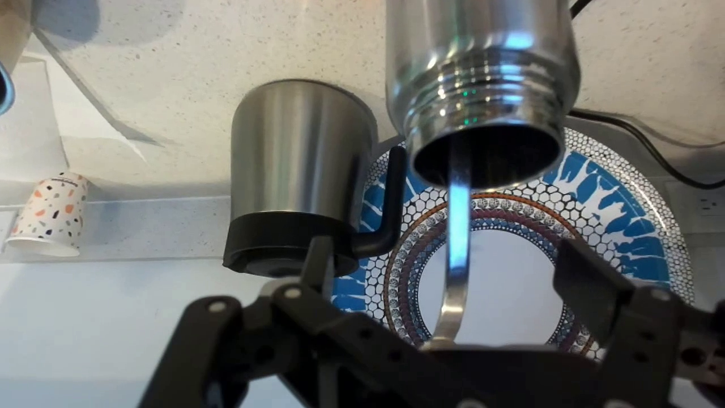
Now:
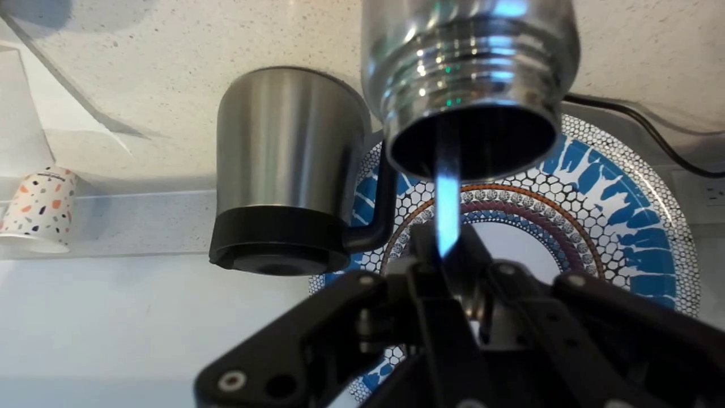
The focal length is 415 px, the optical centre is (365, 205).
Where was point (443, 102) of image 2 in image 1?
[461, 121]
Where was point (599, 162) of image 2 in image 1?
[597, 173]
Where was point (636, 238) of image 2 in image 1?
[633, 246]
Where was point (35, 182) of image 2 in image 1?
[49, 187]
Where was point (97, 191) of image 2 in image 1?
[107, 196]
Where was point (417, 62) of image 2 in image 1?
[438, 86]
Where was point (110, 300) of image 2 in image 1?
[119, 303]
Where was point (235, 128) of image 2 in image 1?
[250, 137]
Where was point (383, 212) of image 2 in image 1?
[391, 219]
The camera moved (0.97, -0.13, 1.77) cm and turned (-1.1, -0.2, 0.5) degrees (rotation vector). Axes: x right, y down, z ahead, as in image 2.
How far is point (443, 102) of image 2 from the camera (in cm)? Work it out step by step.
Match in image 1: (461, 121)
Lens distortion: small
Corrected for the turn = (461, 121) rotated by (1.1, 0.2, -0.5) degrees = (462, 112)
Shift in x = 462 - 443 = 19 px
Pixels from centre = 462 - 365 = 97 px
Depth = (focal length * move right - pixels from centre * move ahead) / shift = (415 * 0.97 - 97 * 1.77) / 19 = (402.55 - 171.69) / 19 = 230.86 / 19 = 12.2 cm
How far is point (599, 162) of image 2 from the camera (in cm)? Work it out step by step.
Match in image 1: (597, 173)
Lens distortion: small
Corrected for the turn = (597, 173) rotated by (1.1, 0.2, -0.5) degrees = (599, 163)
Shift in y = 163 - 162 = 1 px, too small to triangulate
Depth by eye ≈ 44.3 cm
